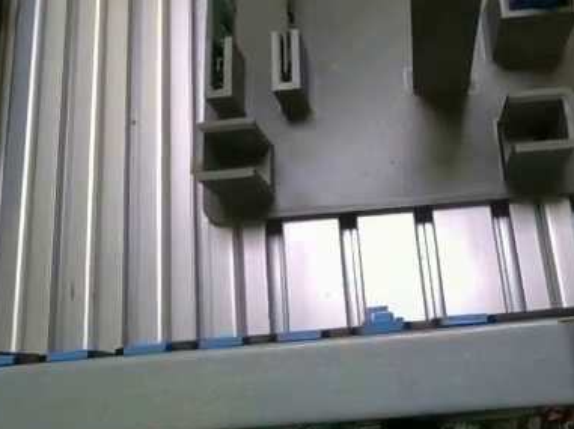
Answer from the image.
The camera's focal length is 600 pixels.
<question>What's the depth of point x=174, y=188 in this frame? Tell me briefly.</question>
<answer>Depth: 13.3 inches.</answer>
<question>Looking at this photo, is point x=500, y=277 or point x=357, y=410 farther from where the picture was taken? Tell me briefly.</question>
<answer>Probably point x=500, y=277.</answer>
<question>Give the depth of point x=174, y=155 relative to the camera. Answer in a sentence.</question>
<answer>It's 13.6 inches away.</answer>
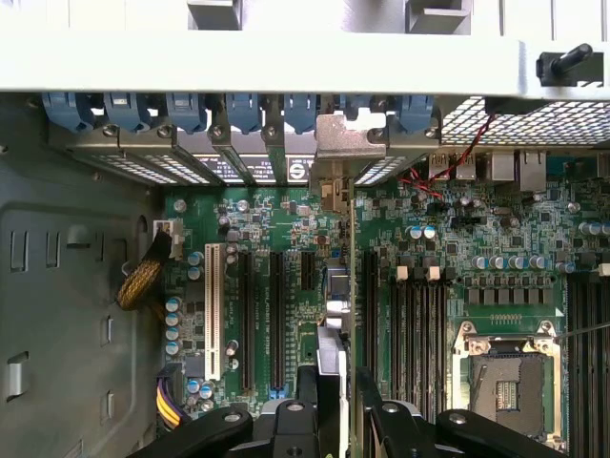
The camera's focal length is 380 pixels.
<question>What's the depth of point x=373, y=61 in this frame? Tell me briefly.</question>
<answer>Depth: 4.0 inches.</answer>
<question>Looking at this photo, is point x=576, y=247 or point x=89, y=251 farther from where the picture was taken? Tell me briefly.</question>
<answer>Probably point x=576, y=247.</answer>
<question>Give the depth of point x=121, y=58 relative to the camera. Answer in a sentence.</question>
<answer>It's 3.9 inches away.</answer>
